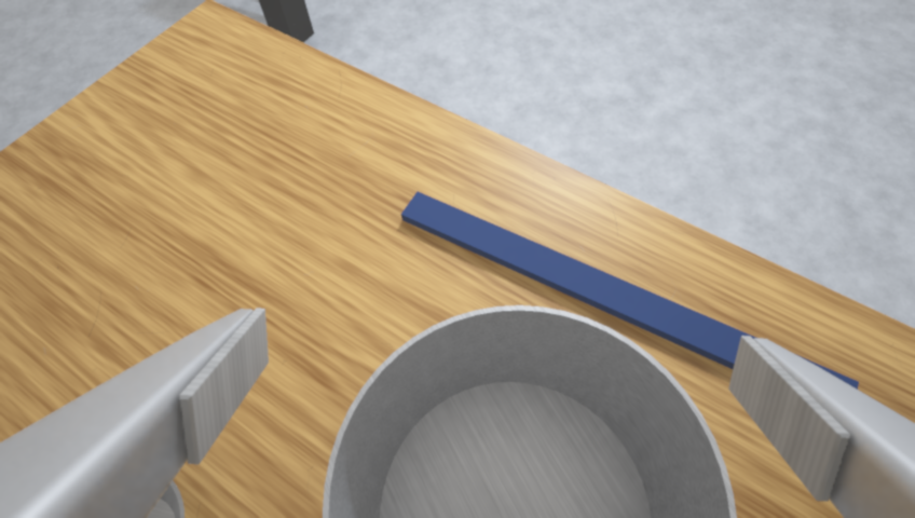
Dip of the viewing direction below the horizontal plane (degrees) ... 60
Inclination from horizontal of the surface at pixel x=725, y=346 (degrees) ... 0
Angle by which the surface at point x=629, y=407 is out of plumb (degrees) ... 7
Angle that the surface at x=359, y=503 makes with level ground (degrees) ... 83
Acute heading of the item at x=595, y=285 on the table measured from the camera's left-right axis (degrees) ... 29
